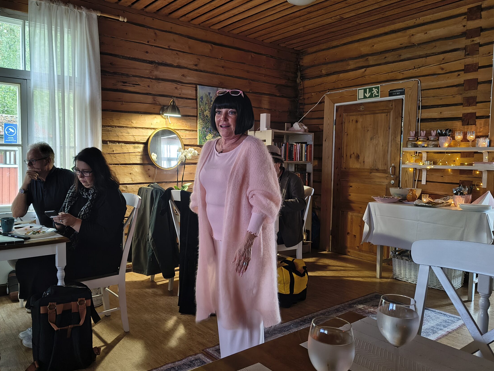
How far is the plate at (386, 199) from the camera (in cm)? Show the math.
Edge pixels: (373, 198), (400, 198)
Actual size: about 29.4 cm
Size in pixels = 400 - 373 = 27 px
Focal length: about 380 px
Depth = focal length * actual size / size in pixels = 380 * 29.4 / 27 = 413.8 cm
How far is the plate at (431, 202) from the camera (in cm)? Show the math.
Edge pixels: (413, 202), (452, 203)
Actual size: about 39.7 cm
Size in pixels = sqrt((452 - 413)^2 + (203 - 202)^2) = 39 px
Depth = focal length * actual size / size in pixels = 380 * 39.7 / 39 = 386.8 cm
